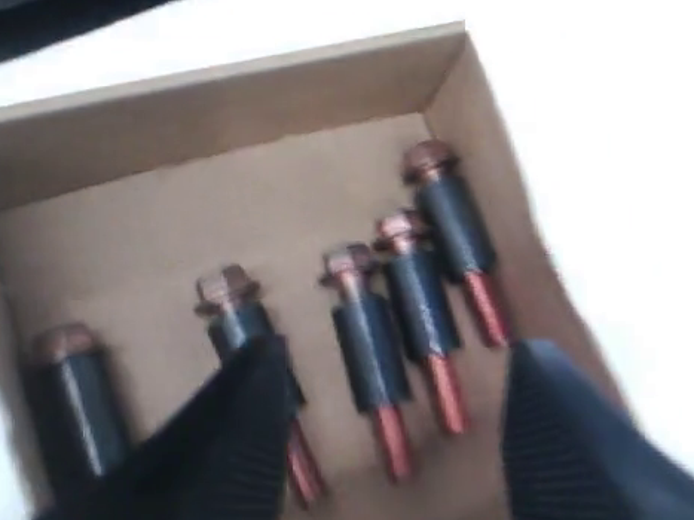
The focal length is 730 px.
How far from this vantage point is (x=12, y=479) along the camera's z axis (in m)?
0.219

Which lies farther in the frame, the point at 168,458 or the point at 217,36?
the point at 217,36

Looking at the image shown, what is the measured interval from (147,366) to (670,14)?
24.9 cm

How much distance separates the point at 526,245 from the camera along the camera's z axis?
228 mm

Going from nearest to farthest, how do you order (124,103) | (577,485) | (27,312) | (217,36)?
(577,485) < (124,103) < (27,312) < (217,36)

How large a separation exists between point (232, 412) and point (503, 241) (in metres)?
0.160

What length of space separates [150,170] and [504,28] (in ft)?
0.474

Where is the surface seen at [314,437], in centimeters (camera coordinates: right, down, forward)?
(-1.0, 5.4, 23.4)

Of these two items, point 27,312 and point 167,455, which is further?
point 27,312

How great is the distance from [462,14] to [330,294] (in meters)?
0.123

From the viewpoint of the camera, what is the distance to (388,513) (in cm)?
23.6

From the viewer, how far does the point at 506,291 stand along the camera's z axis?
244mm

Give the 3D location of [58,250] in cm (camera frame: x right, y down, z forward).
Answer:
(-8.7, -0.3, 23.0)

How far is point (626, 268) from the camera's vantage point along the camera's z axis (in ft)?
0.890

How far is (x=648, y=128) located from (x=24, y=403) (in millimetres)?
239

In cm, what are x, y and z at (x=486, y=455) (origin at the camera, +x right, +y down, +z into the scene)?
(4.6, 6.4, 24.5)

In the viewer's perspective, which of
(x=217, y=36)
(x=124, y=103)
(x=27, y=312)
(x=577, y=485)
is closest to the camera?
(x=577, y=485)

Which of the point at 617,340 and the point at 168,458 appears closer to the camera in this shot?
the point at 168,458

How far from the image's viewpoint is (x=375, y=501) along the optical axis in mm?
235

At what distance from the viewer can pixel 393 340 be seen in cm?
23.1

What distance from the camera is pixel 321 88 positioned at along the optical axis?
0.734 feet

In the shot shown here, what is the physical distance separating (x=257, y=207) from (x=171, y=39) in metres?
0.064

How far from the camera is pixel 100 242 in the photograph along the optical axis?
0.232 metres
